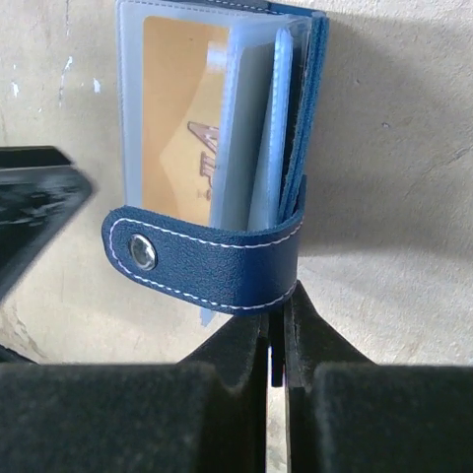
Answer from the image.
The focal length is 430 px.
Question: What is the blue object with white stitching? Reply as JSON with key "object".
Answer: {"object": "card holder wallet"}

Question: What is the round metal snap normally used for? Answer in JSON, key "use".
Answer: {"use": "fastening a strap closed"}

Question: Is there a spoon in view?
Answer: No, there's no spoon.

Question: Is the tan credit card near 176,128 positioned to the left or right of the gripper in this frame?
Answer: left

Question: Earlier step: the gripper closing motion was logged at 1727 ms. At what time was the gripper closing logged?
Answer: The gripper closing was logged at 1727 ms.

